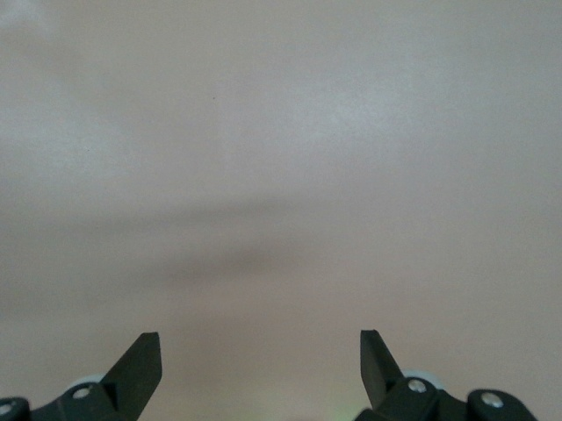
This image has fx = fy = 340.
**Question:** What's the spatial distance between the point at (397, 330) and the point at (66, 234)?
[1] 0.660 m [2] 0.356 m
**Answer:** 1

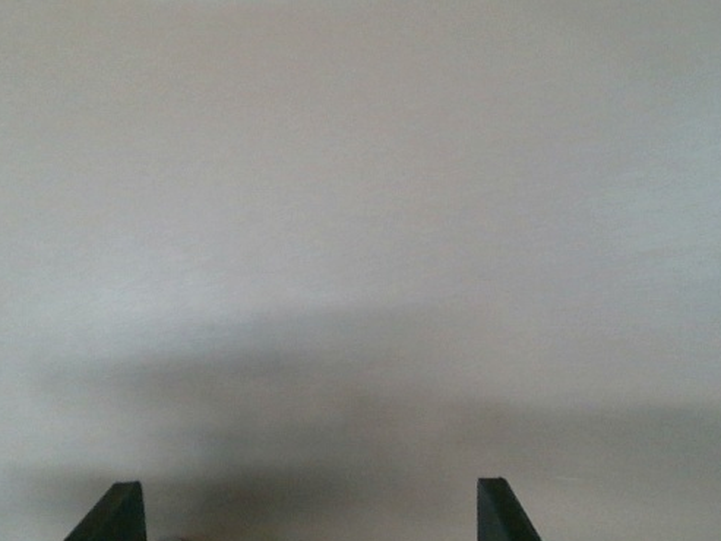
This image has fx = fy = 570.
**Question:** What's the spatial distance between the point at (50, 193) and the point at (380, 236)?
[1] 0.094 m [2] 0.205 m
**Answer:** 2

